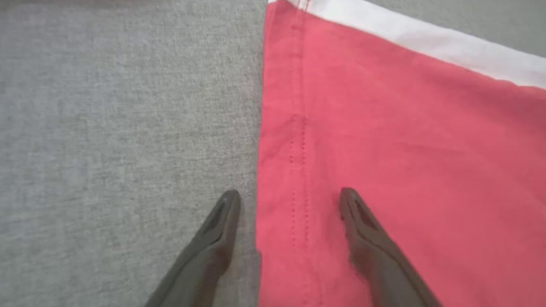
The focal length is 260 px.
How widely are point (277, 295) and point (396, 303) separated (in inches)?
1.59

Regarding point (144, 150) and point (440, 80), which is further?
point (440, 80)

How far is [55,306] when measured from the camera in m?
0.07

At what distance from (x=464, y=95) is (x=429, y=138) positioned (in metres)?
0.04

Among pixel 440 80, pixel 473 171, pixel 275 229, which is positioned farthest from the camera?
pixel 440 80

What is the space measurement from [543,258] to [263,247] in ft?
0.42

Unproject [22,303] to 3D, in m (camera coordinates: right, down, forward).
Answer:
(-0.074, 0.044, 0.073)

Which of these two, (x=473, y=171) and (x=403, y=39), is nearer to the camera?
(x=473, y=171)

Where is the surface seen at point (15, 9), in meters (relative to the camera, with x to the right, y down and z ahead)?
(-0.106, -0.059, 0.109)

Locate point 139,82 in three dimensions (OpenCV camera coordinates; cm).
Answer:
(-5.3, -2.8, 10.8)

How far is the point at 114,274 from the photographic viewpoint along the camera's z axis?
8.1 cm

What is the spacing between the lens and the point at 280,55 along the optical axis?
0.12 meters

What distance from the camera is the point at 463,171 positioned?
11.5 cm

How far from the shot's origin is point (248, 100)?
116 millimetres

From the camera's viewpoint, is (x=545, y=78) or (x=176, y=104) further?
(x=545, y=78)

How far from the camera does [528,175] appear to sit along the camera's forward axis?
124mm

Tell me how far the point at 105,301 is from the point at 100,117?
6.4 centimetres

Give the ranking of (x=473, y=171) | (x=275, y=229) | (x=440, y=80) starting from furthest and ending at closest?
1. (x=440, y=80)
2. (x=473, y=171)
3. (x=275, y=229)

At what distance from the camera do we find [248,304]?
0.282 ft

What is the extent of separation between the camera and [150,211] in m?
0.09

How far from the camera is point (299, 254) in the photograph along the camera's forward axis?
89mm

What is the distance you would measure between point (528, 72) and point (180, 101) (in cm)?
19.3
